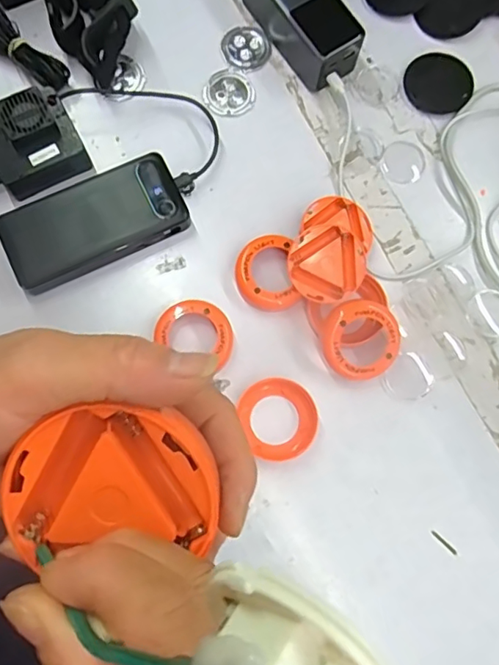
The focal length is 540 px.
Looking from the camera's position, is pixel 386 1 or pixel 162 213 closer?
pixel 162 213

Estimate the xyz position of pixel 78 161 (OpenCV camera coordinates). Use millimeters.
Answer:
(-152, -152, 483)

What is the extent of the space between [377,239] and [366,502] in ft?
0.763

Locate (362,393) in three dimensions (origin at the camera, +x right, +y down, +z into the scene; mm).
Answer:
(99, 53, 470)

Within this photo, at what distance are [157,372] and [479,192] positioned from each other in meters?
0.451

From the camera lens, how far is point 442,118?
20.63 inches

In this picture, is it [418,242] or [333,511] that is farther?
[418,242]

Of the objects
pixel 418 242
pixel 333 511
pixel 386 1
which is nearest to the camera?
pixel 333 511

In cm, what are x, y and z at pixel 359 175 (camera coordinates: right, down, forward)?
(10.4, -14.9, 51.3)

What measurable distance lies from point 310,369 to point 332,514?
12.1cm

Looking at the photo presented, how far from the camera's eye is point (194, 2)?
0.543 m

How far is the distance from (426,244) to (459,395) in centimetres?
14.0

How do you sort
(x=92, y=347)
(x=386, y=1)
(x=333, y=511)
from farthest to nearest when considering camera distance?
(x=386, y=1) → (x=333, y=511) → (x=92, y=347)

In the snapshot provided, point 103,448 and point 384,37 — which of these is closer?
point 103,448

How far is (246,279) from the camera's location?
18.48 inches

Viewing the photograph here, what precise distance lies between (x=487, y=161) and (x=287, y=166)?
0.191 metres

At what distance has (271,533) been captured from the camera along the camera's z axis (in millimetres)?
441

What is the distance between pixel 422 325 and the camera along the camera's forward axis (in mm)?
483

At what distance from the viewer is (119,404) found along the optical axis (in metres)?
0.163

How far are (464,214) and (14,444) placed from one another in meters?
0.459

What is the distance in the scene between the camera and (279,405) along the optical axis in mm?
461

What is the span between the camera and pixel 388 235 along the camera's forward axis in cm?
50.2

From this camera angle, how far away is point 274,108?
52.5 cm
